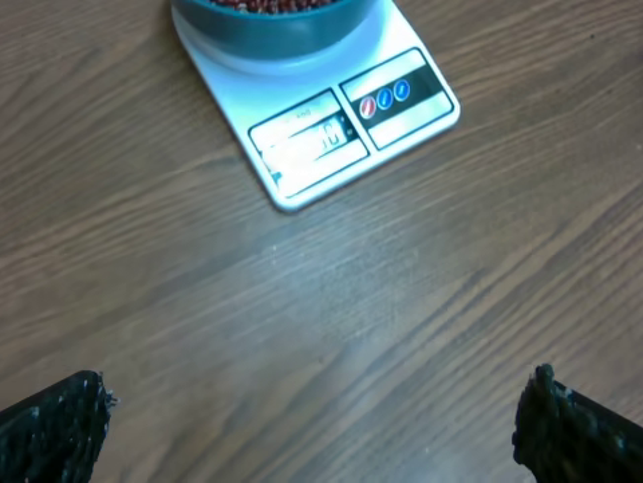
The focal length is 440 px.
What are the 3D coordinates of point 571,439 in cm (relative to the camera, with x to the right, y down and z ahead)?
(4.6, 3.7, 8.0)

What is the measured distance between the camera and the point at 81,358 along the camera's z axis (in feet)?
0.901

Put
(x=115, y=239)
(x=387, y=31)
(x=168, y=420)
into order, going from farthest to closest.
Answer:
(x=387, y=31) → (x=115, y=239) → (x=168, y=420)

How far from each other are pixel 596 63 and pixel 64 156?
16.27 inches

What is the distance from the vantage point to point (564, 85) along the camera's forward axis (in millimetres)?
340

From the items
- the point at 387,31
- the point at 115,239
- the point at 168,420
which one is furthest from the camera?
the point at 387,31

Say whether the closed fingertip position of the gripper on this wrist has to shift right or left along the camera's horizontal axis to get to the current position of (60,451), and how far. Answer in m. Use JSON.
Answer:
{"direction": "left", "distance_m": 0.048}

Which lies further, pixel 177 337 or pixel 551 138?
pixel 551 138

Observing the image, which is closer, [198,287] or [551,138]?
[198,287]

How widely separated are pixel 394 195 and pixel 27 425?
0.879ft

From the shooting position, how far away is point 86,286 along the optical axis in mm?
285

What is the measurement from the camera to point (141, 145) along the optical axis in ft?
1.022

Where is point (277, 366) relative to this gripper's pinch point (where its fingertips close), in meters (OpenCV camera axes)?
(-0.027, 0.046, 0.184)

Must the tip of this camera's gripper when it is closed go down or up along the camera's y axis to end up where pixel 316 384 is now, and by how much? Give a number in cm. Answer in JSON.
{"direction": "down", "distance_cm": 5.7}

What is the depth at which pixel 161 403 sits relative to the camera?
10.65 inches

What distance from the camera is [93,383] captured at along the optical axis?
0.091 m

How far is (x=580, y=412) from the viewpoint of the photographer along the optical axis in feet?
0.255

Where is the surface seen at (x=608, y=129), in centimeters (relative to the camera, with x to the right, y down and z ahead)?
(22.1, -8.6, 33.2)

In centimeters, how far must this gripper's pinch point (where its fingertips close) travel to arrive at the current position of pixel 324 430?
19.5

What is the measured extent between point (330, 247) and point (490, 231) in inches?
4.52

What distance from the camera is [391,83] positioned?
0.311 meters

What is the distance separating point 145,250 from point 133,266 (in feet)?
0.043

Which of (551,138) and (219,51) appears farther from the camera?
(551,138)

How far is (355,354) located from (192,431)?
11.2cm

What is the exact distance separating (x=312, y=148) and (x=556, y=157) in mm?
184

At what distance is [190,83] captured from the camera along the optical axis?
1.067 feet

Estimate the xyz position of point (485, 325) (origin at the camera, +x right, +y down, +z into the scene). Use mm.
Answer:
(110, 56, 292)
